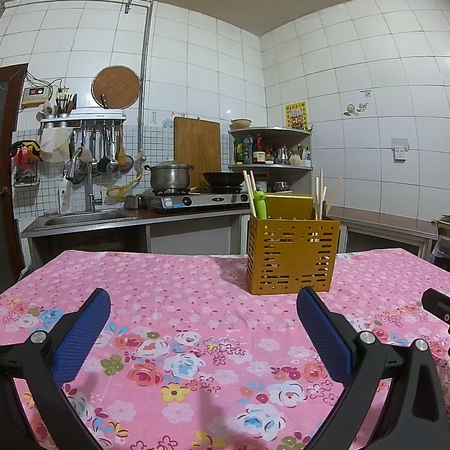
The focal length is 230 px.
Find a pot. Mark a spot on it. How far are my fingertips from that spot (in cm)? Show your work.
Where the fingertips would meet: at (201, 285), depth: about 13.1 cm
Pot: at (168, 175), depth: about 129.4 cm
Forward = object depth - fingertip depth = 129.4 - 13.1 = 116.3 cm
Right of the fingertips: about -19.5 cm
Down from the fingertips: about -33.3 cm
Distance = sqrt(forward^2 + right^2 + down^2) = sqrt(116.3^2 + (-19.5)^2 + (-33.3)^2) = 122.5 cm
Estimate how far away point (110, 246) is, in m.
1.07
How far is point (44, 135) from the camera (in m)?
1.04
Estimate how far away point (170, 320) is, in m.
0.29
